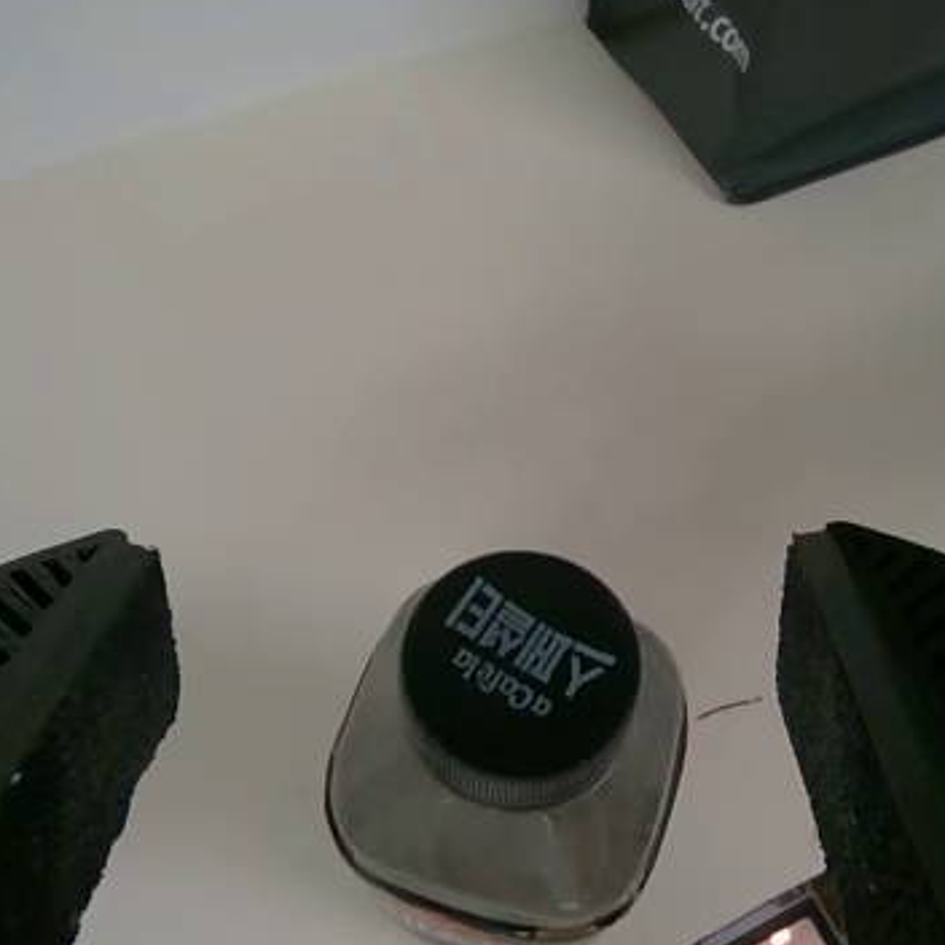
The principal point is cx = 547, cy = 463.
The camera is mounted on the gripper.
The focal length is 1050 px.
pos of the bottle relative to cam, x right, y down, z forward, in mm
[-6, 44, 160]
